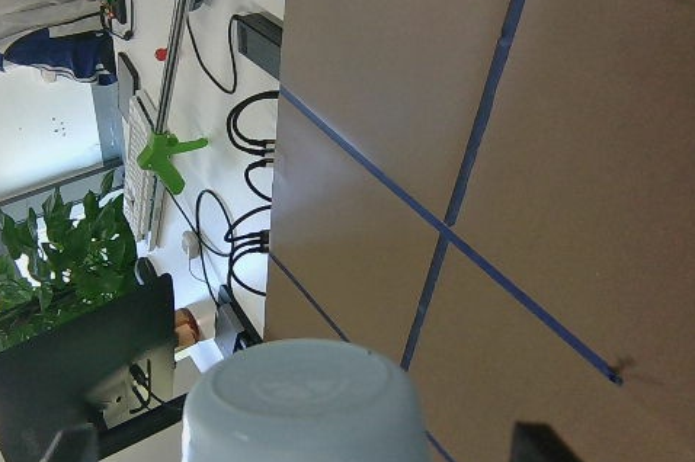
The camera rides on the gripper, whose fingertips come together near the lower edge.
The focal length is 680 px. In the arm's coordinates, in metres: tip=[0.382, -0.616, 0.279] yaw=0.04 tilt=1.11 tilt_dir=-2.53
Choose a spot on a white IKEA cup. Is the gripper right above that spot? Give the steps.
White IKEA cup: at (307, 445)
Where the gripper would land: (299, 440)
Gap right in the image ≈ 0.011 m
Gap up in the image ≈ 0.015 m
Image right, in the arm's axes = (cos(yaw), sin(yaw)) = (cos(0.04), sin(0.04)) = (0.999, 0.040)
Image up, in the arm's axes = (-sin(yaw), cos(yaw)) = (-0.040, 0.999)
Move = gap right * image right + gap up * image up = 0.011 * (0.999, 0.040) + 0.015 * (-0.040, 0.999) = (0.010, 0.015) m
Target = tip + move = (0.382, -0.616) + (0.010, 0.015) = (0.392, -0.601) m
Distance to move = sqrt(0.010^2 + 0.015^2) = 0.018 m
Lined up (within 0.02 m)? 0.018 < 0.02, so yes
